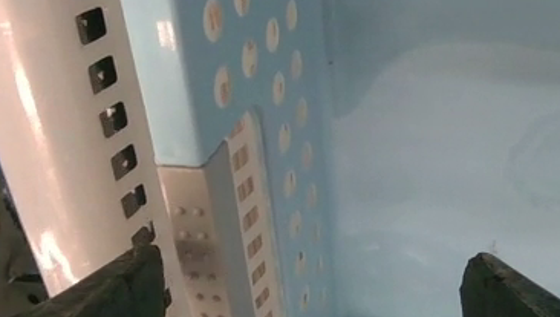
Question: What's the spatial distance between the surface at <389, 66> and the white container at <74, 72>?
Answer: Somewhere around 116 millimeters.

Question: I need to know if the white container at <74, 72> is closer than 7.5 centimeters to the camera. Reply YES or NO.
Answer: NO

